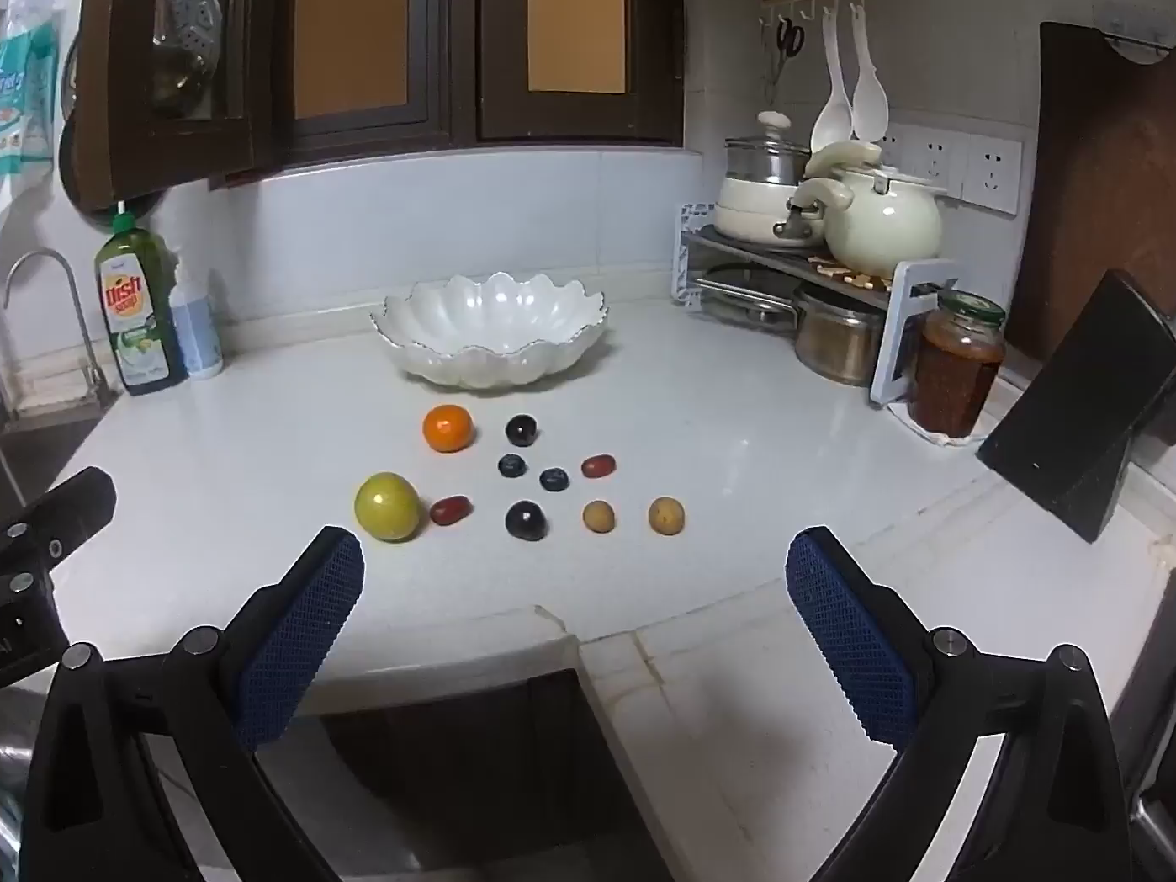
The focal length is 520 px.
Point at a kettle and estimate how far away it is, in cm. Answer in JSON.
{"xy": [882, 218], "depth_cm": 48.6}
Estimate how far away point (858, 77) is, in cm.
51.6
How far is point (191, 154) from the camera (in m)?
0.431
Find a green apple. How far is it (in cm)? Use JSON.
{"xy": [389, 506], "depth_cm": 33.1}
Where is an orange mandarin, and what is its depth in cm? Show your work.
Pixel: (447, 428)
Endpoints: (421, 428), (475, 428)
Apparent size = 475 - 421 = 54 px
Physical size ≈ 4.9 cm
Distance from the camera = focal length × physical size / apparent size = 520 × 4.9 / 54 = 47.2 cm
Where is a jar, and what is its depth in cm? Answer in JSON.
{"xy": [953, 376], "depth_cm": 42.6}
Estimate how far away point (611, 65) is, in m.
0.763
